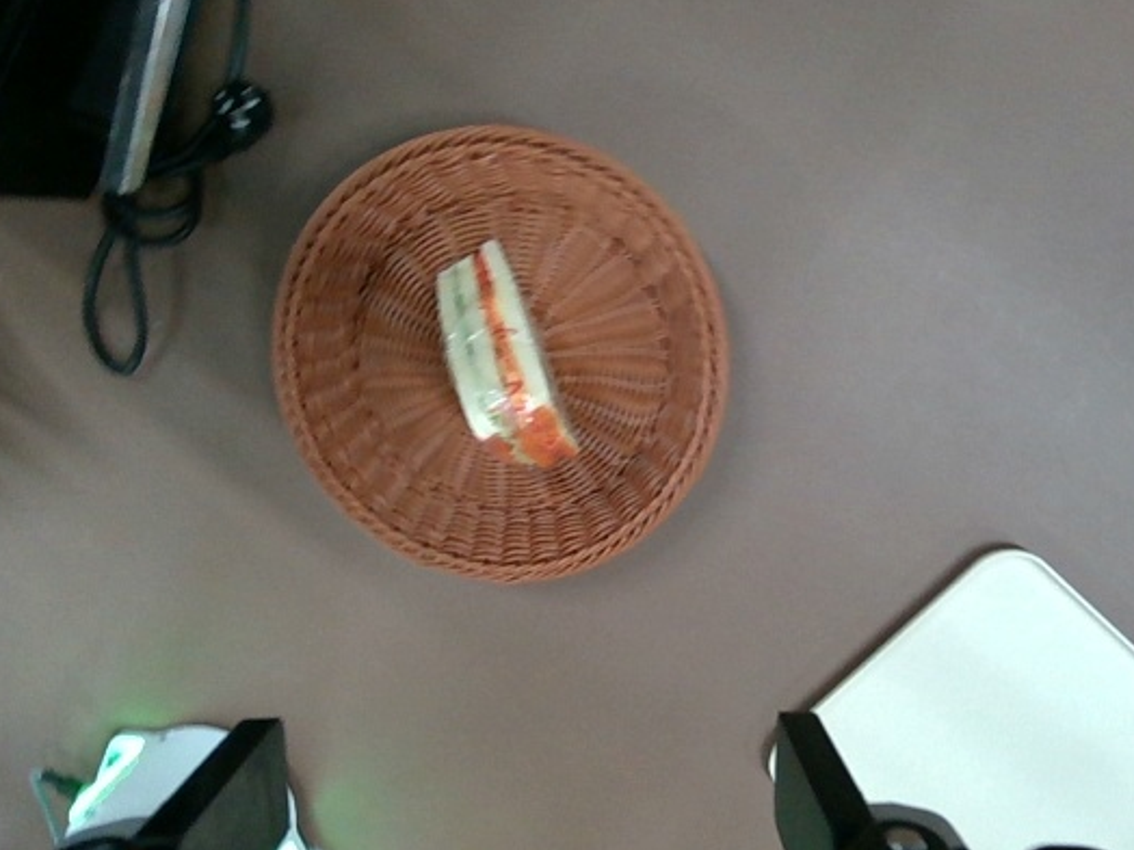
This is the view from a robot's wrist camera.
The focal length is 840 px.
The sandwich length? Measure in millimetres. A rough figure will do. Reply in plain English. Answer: It's about 141 millimetres long.
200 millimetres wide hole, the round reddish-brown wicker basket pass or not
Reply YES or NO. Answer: NO
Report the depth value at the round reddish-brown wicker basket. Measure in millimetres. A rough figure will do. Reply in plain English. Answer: 581 millimetres or so.
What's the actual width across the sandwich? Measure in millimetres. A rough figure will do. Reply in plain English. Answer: Approximately 55 millimetres.
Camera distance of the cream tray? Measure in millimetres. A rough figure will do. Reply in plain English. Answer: It's roughly 635 millimetres from the lens.
